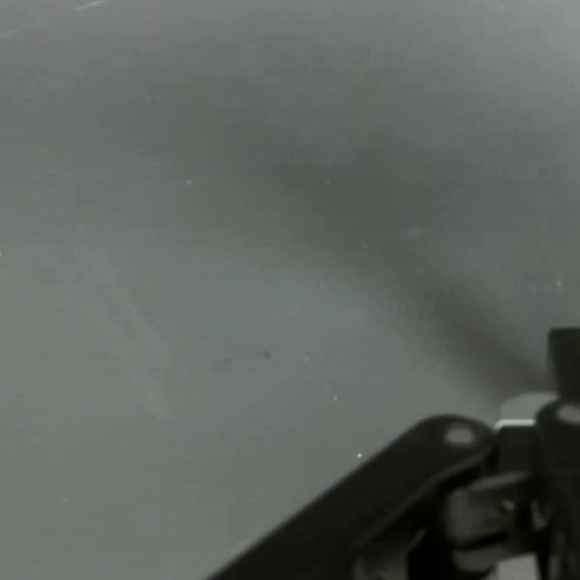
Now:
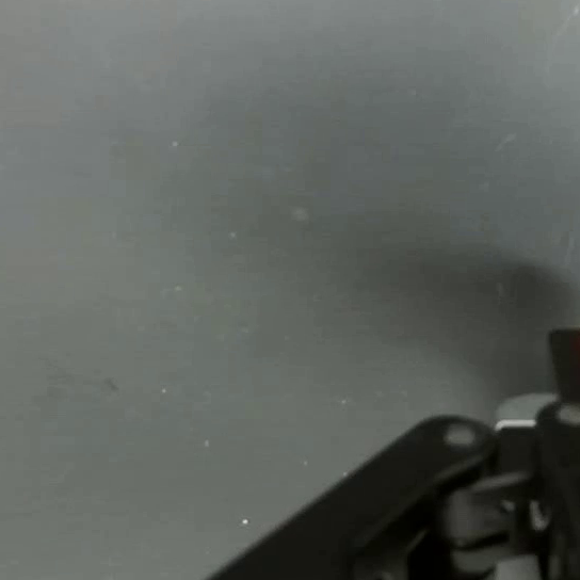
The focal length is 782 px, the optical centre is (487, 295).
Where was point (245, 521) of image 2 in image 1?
[360, 456]
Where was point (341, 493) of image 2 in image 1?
on the gripper
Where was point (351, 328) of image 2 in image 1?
[447, 313]
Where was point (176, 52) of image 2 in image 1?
[333, 117]
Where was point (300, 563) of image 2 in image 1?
on the gripper
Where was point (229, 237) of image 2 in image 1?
[362, 248]
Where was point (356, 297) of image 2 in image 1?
[452, 291]
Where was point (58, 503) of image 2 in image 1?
[222, 443]
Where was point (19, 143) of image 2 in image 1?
[214, 182]
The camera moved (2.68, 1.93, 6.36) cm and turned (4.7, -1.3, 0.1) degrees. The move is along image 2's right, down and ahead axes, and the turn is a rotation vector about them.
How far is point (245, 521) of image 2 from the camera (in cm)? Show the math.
In image 1: (360, 456)
Lens distortion: small
Without the rotation = (360, 456) rotated by (-4.7, 1.3, -0.1) degrees = (376, 524)
Parallax in x = 376 - 245 = 131 px
Pixels from centre = 376 - 487 = -111 px
Depth = (focal length · move right - pixels from centre · move ahead) / parallax = (782 · 2.68 - (-111) · 6.36) / 131 = (2095.76 - (-705.96)) / 131 = 2801.72 / 131 = 21.4 cm
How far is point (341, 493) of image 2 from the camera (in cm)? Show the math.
In image 1: it moves with the camera, so can't triangulate
Estimated depth ≈ 10.6 cm
